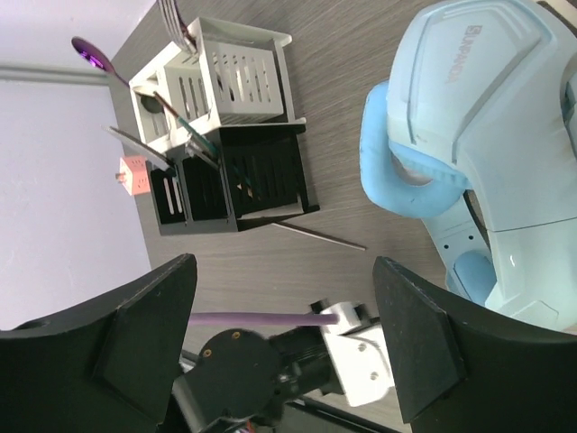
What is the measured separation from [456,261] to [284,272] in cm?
27.0

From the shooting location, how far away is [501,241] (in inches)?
6.15

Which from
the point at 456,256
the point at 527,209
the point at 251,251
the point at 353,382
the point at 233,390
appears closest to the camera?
the point at 527,209

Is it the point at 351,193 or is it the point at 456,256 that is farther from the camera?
the point at 351,193

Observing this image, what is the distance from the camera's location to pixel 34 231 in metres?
0.75

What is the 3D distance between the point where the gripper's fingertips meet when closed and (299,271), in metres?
0.35

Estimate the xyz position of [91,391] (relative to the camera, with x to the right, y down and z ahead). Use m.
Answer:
(-0.040, 0.035, 0.070)

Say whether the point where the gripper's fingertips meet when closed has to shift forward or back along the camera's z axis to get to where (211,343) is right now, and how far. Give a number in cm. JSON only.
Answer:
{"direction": "forward", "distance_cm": 8.7}

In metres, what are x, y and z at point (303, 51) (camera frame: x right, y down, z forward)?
(0.016, -0.196, 0.420)

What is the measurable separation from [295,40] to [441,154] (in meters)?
0.31

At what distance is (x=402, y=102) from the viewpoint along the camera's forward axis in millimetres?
185

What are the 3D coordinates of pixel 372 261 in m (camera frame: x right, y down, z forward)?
(0.096, 0.052, 0.408)

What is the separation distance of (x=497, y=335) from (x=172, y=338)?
9.5cm

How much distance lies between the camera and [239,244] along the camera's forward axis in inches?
23.23

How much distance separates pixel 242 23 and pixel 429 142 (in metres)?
0.40

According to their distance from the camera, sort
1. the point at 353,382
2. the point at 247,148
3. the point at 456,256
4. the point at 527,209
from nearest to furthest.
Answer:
the point at 527,209 → the point at 353,382 → the point at 456,256 → the point at 247,148

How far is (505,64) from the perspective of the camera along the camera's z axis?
160 mm

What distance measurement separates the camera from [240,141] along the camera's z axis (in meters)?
0.38

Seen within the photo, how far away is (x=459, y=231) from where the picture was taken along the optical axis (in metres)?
0.32

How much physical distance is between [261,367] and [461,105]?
0.20m

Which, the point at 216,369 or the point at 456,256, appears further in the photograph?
the point at 456,256

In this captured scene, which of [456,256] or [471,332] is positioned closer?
[471,332]

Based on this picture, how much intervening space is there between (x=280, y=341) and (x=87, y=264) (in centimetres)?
69.2

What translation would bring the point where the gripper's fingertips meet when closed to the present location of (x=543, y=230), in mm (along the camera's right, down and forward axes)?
(112, -12, 1)

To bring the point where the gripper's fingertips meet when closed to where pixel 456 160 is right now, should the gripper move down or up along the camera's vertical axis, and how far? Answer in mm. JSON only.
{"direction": "up", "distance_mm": 45}

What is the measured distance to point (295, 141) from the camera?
449 mm

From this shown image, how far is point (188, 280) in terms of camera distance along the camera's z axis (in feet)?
0.44
